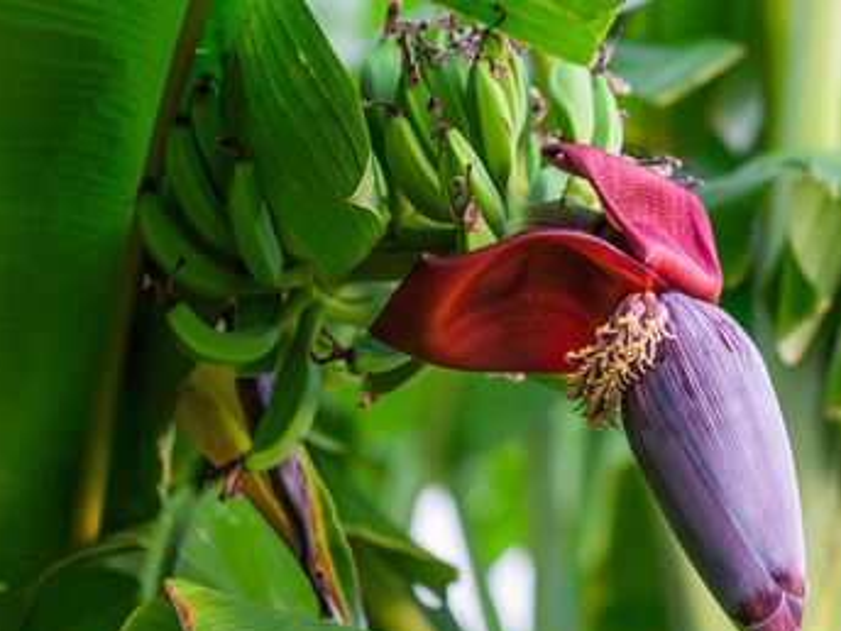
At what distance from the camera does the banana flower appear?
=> 94.3 cm
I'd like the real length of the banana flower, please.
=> 25.7 cm
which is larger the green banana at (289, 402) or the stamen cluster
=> The green banana
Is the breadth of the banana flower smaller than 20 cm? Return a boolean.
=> True
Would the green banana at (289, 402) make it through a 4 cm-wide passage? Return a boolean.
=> True
